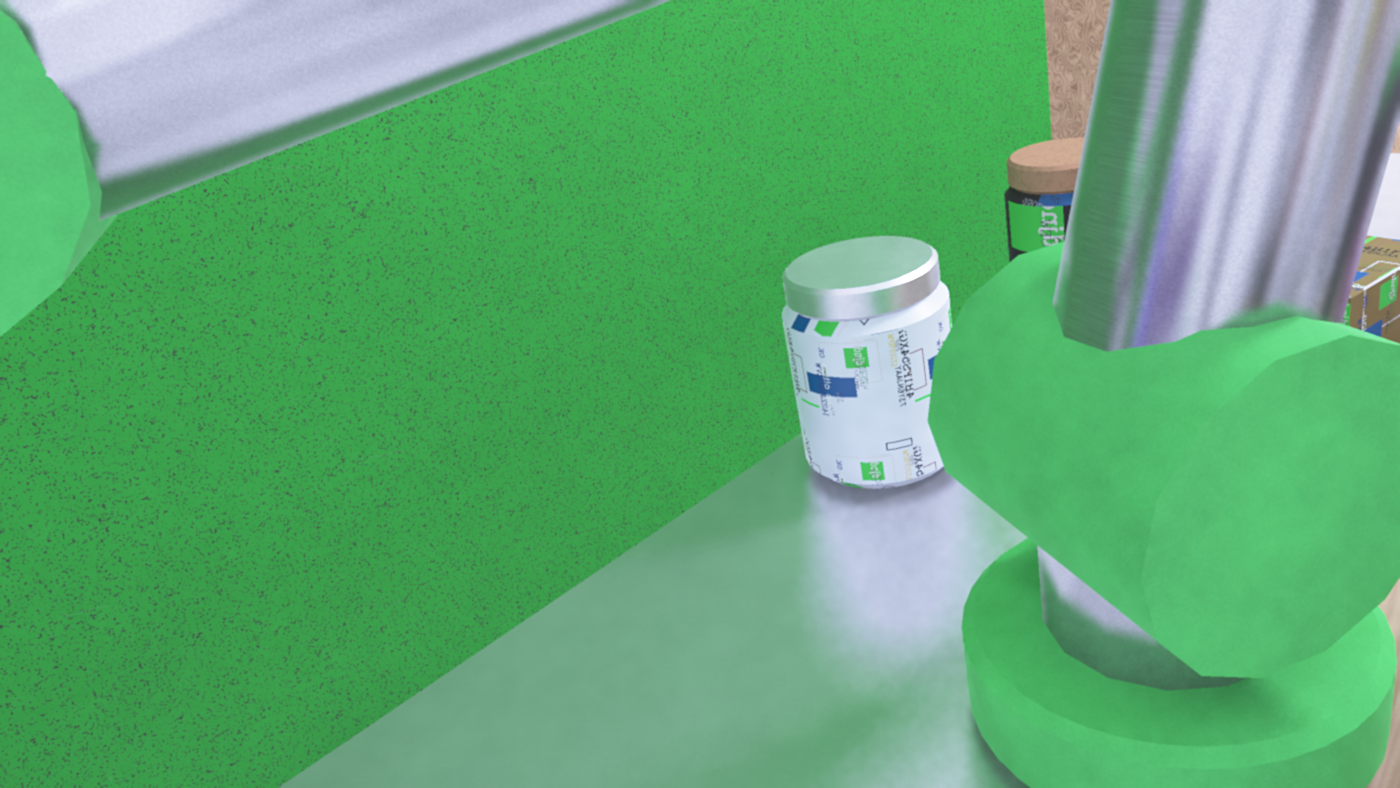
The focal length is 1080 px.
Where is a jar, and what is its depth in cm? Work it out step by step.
Position in the image: (866, 357)
Edges: (858, 238), (883, 487)
Apparent size = sqrt((883 - 858)**2 + (487 - 238)**2) = 250 px
Actual size ~ 11.6 cm
Depth = focal length * actual size / apparent size = 1080 * 11.6 / 250 = 50.1 cm
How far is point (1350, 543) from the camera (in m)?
0.28
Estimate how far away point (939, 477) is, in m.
0.50
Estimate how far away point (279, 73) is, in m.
0.25
